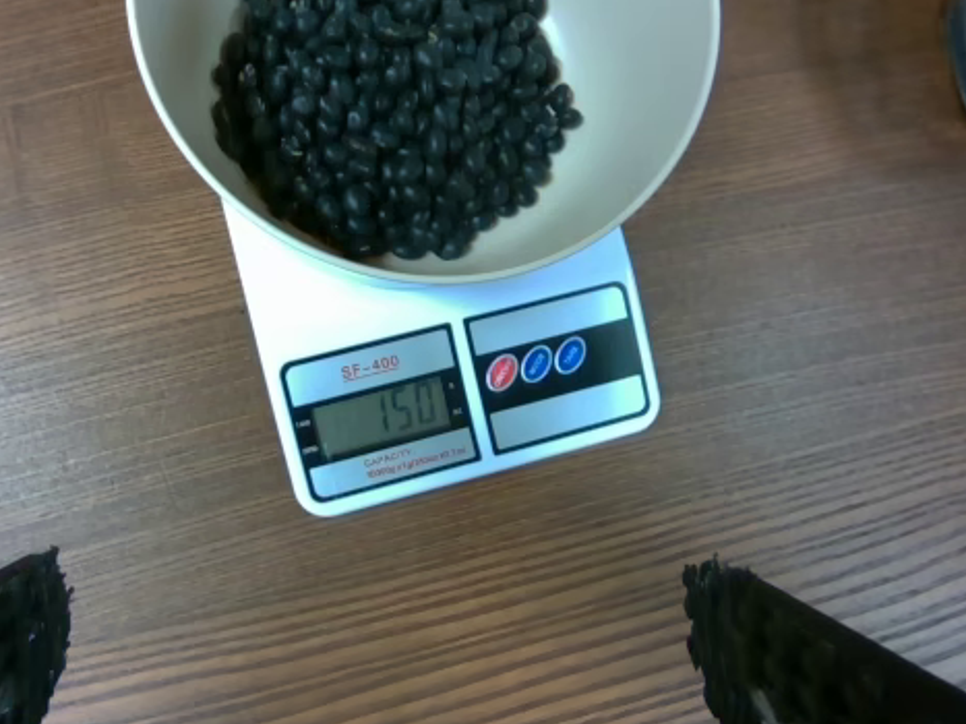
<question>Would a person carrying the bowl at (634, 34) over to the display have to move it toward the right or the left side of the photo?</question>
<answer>Left</answer>
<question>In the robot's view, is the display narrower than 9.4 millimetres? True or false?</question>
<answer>False</answer>
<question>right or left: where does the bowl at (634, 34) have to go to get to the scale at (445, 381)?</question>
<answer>Left</answer>
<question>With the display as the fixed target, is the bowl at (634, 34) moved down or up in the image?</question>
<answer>Down</answer>
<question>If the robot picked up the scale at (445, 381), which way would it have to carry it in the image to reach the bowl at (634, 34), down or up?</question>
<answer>Up</answer>
